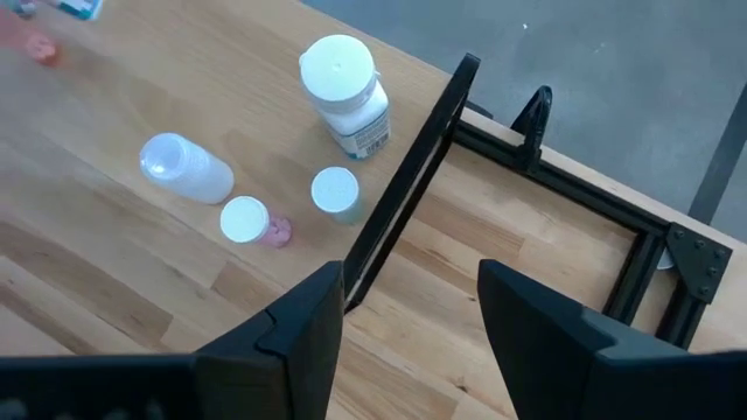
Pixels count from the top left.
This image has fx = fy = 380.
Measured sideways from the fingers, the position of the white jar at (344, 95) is 3.0 centimetres left.
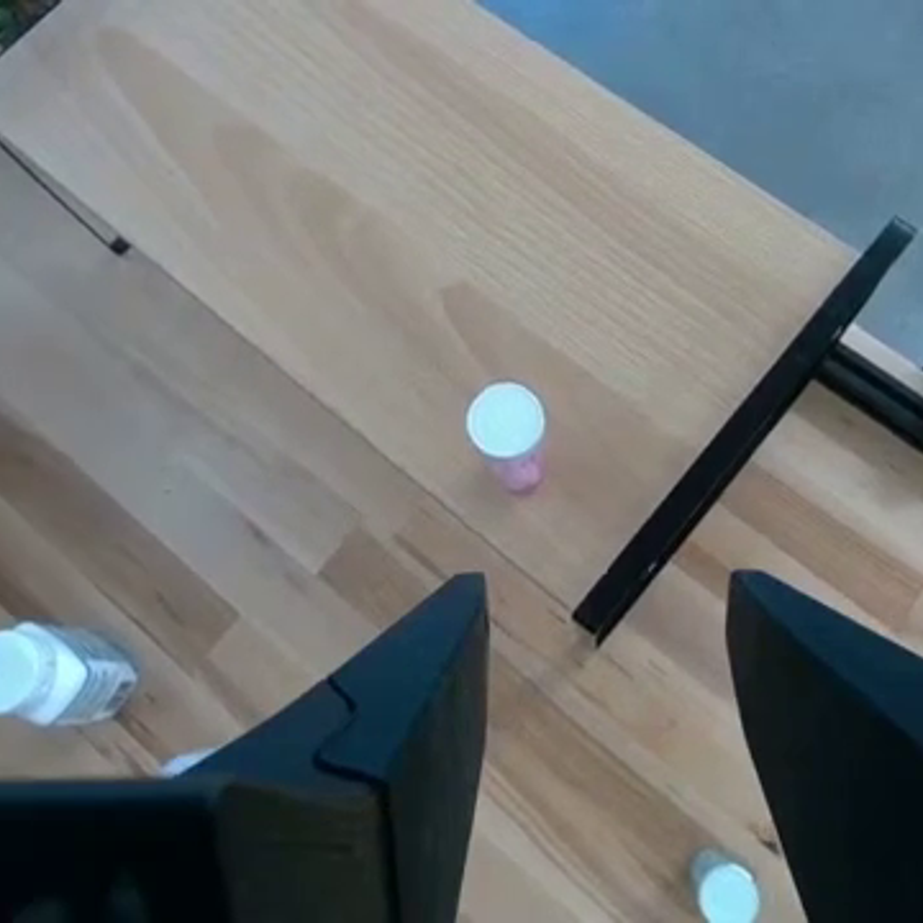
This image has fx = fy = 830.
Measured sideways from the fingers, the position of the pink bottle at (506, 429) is 2.3 centimetres left.
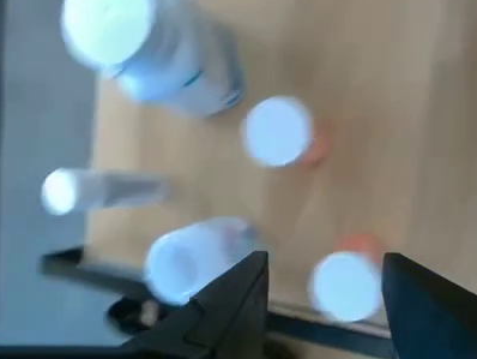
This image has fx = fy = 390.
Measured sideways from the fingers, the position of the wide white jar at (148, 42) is 6.4 centimetres left.
